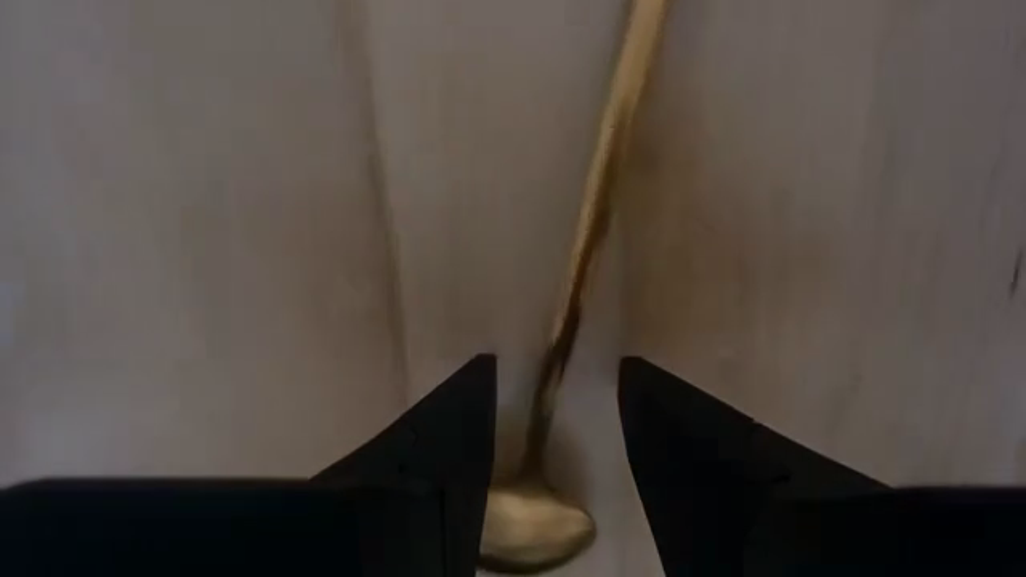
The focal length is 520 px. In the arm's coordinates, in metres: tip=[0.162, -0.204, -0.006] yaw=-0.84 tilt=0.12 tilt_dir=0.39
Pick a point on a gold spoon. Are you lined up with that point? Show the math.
Gold spoon: pixel (597, 209)
Going straight down, the gripper lands at: (560, 371)
Offset right in the image ≈ 0.007 m
Offset up in the image ≈ 0.037 m
Image right, in the arm's axes = (cos(yaw), sin(yaw)) = (cos(-0.84), sin(-0.84)) = (0.667, -0.745)
Image up, in the arm's axes = (-sin(yaw), cos(yaw)) = (0.745, 0.667)
Move = offset right * image right + offset up * image up = 0.007 * (0.667, -0.745) + 0.037 * (0.745, 0.667) = (0.032, 0.019) m
Target = tip + move = (0.162, -0.204) + (0.032, 0.019) = (0.194, -0.185) m
Distance to move = sqrt(0.032^2 + 0.019^2) = 0.037 m
Lined up (within 0.02 m)? 0.037 >= 0.02, so no
